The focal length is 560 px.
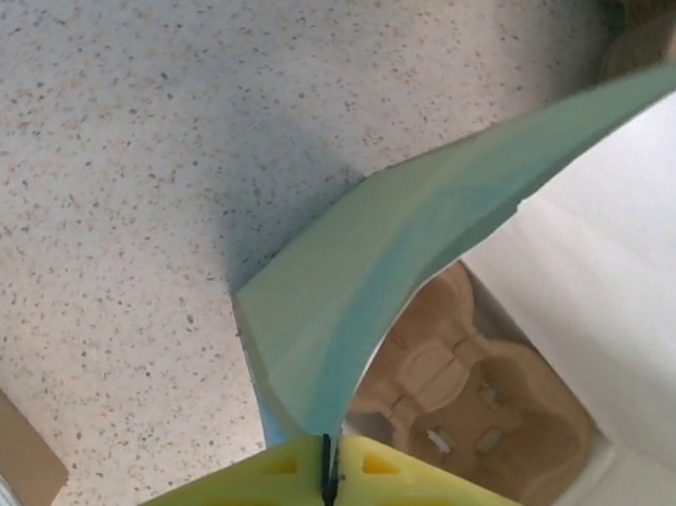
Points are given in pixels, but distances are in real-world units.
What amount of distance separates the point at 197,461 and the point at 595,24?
372mm

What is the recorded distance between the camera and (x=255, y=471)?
0.245 feet

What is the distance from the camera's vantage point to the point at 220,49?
32.0 centimetres

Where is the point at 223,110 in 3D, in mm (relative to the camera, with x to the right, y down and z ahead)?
(-67, -83, 323)

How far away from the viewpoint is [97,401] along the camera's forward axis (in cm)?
32.2

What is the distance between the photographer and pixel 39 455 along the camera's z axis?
30.4 cm

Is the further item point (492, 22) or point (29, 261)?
point (492, 22)

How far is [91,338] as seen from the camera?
319mm

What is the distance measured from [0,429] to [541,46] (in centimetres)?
38.7

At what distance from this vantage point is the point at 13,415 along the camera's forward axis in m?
0.30

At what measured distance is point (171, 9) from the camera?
314 millimetres

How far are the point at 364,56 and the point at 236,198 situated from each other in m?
0.12

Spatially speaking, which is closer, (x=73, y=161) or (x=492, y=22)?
(x=73, y=161)

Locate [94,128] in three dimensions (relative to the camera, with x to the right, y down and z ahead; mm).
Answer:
(-138, -70, 311)

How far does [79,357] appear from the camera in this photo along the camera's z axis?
318 mm

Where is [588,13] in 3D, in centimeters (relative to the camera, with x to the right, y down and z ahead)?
(16.0, -15.3, 35.9)

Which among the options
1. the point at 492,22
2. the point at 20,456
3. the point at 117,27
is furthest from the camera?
the point at 492,22

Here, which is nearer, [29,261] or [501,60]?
[29,261]

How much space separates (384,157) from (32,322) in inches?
9.01

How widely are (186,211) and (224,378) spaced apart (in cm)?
10.3

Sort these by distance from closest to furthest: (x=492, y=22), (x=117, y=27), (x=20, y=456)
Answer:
(x=20, y=456) < (x=117, y=27) < (x=492, y=22)

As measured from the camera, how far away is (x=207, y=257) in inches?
12.89

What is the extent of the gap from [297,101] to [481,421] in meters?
0.21
